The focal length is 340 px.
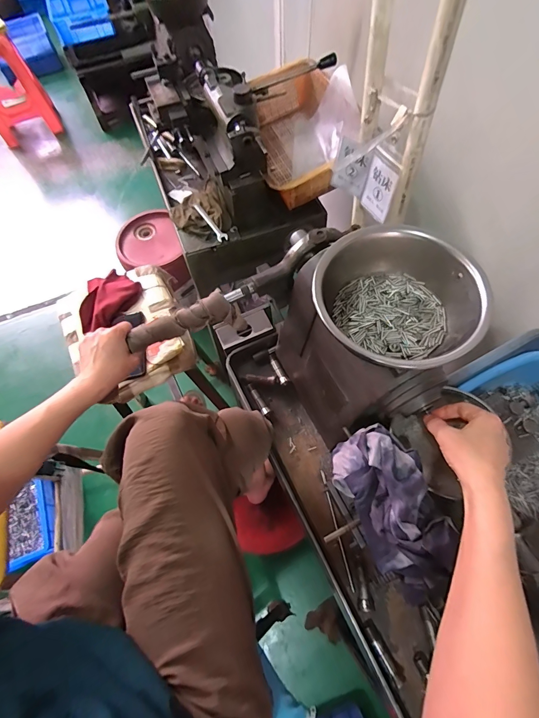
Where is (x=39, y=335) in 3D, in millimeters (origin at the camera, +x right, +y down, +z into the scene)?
(-1043, -101, 1546)

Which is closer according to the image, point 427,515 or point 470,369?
point 427,515

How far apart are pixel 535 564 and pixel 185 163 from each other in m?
1.191

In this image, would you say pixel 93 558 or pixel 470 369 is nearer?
pixel 93 558

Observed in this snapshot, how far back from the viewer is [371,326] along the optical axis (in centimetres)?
41.5

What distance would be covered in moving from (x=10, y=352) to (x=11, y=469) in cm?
142.4

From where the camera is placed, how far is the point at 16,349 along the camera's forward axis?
1.500 metres

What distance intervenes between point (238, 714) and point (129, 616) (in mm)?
147

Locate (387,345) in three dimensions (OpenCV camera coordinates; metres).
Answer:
(0.136, -0.014, 0.404)

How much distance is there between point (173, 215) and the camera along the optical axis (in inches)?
35.41

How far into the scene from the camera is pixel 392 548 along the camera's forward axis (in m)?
0.364

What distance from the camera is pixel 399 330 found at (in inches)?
16.19

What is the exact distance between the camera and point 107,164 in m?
2.236

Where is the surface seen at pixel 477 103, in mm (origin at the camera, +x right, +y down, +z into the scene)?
(376, -461, 660)

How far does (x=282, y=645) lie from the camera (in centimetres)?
102.8

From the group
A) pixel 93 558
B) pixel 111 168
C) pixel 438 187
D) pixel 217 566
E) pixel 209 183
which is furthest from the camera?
pixel 111 168

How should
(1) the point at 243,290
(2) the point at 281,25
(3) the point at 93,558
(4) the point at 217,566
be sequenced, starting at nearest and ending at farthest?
(4) the point at 217,566 → (3) the point at 93,558 → (1) the point at 243,290 → (2) the point at 281,25

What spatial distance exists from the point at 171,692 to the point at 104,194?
8.072ft

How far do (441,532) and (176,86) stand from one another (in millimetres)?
1058

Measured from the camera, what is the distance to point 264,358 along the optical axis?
723 millimetres

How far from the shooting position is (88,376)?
456 millimetres

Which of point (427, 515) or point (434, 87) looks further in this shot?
point (434, 87)

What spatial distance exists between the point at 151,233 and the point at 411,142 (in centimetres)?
115.9
